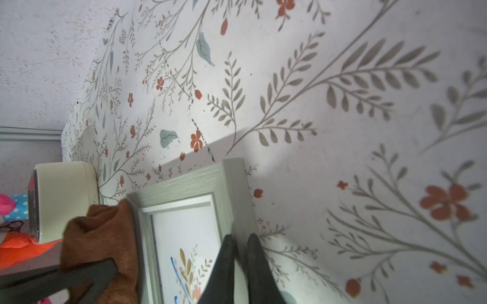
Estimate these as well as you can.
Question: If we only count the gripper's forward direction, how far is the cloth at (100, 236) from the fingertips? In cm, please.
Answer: about 3.2 cm

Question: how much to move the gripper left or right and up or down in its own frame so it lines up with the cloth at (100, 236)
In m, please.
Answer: 0.117 m to the left, 0.036 m down

